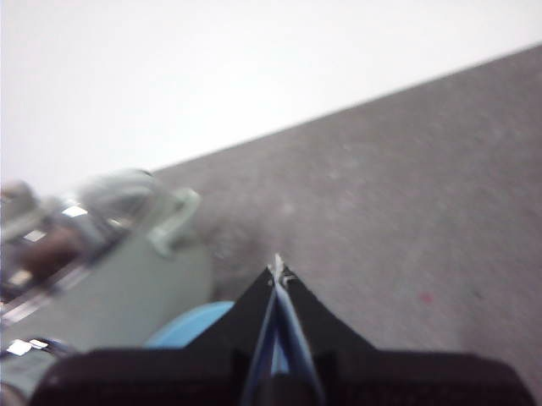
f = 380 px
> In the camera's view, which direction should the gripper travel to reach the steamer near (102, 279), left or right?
left
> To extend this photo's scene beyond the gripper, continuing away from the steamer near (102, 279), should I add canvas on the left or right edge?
right
